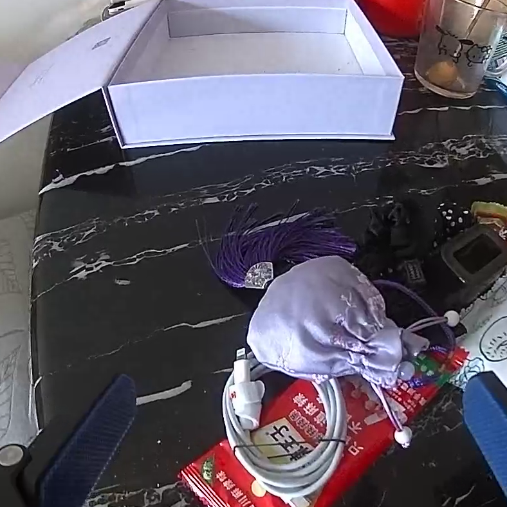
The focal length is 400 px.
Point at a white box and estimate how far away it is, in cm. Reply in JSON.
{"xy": [279, 85], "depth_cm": 26.7}
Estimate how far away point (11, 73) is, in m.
0.39
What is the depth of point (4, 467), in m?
0.06
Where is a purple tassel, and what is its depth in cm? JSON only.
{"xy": [250, 248], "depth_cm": 24.3}
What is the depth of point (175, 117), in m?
0.28
